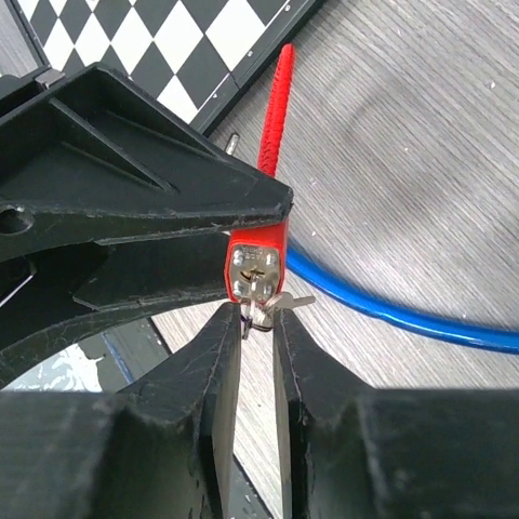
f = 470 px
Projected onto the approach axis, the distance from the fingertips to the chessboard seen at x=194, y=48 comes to 9.3 in.
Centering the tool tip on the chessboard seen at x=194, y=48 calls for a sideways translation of 1.8 in left.
